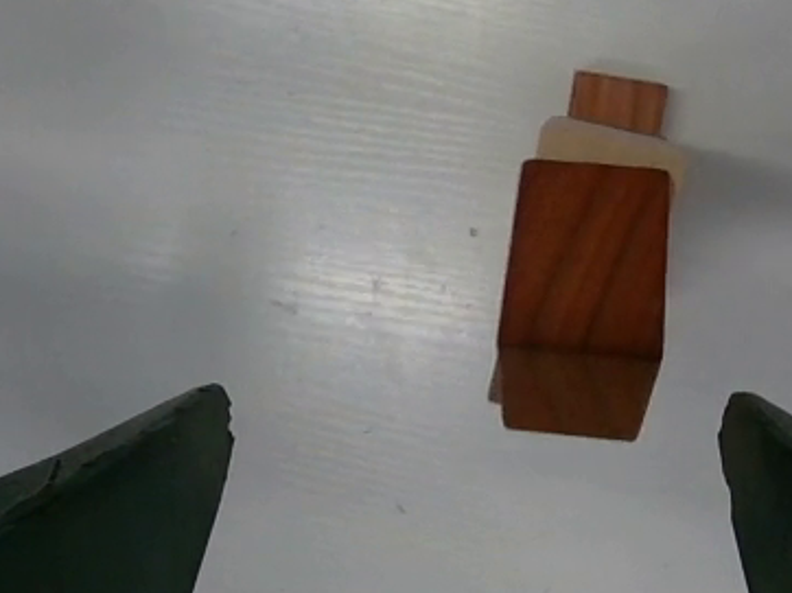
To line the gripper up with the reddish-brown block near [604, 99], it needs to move 3.6 cm to the right.
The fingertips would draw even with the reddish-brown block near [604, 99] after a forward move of 14.0 cm.
